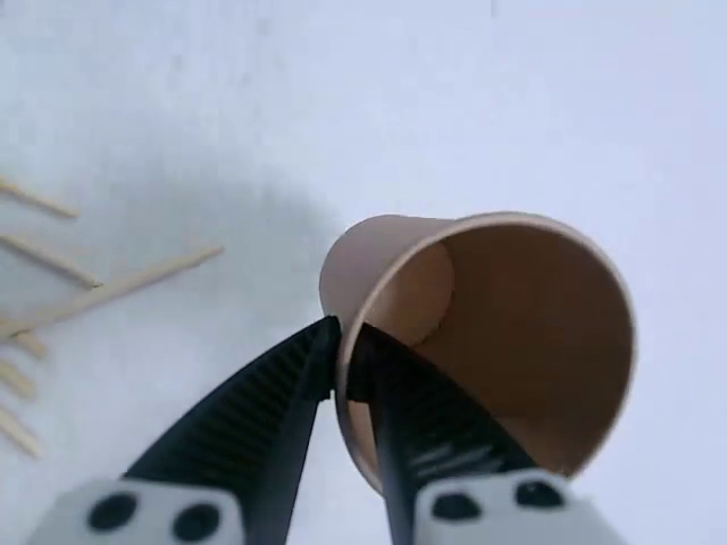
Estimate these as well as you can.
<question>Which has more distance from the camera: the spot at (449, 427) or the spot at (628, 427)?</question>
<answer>The spot at (628, 427)</answer>
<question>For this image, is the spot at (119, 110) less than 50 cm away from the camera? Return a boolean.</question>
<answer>True</answer>
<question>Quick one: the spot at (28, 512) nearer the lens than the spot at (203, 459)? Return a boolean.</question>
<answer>False</answer>
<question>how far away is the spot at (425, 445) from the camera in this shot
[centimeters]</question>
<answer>Approx. 9.3 cm</answer>
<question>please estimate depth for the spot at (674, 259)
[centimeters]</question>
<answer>Approx. 30.2 cm</answer>
